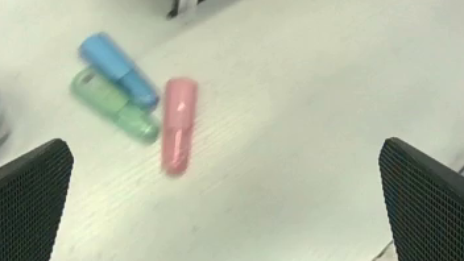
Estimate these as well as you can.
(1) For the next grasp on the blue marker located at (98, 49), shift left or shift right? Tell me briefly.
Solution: Confirmed: left.
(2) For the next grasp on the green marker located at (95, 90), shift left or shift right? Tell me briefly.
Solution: Confirmed: left.
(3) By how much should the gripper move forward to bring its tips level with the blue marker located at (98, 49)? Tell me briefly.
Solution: Estimated 0.248 meters.
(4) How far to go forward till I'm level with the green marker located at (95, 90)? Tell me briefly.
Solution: The green marker located at (95, 90): 0.212 meters.
